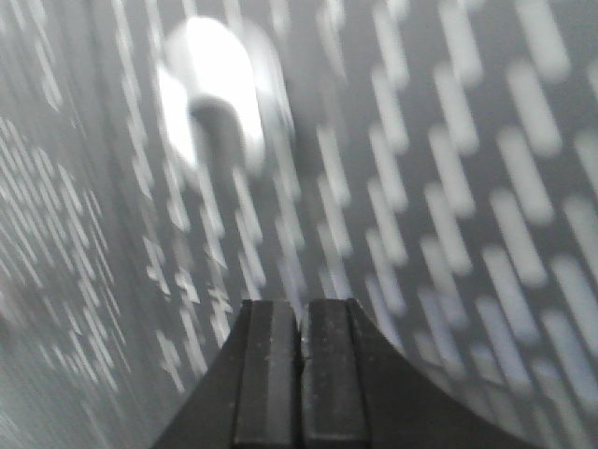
The spot at (243, 137) vs the spot at (536, 124): how much deeper into the scene is the first?
=> 2.3cm
Is the spot at (135, 403) less than 48cm out from the lens? Yes or no?
=> Yes
Give me the depth of the spot at (115, 235).
=> 21.4cm
Depth of the spot at (588, 251) from the viewer?
=> 12.3cm
Determine the distance from the spot at (588, 251) to the spot at (98, 191).
=> 18.5cm
Please verify whether the lens is less than 50cm from the spot at (98, 191). Yes or no?
=> Yes
Guess how far the spot at (460, 267) is from the lens.
=> 13.4cm
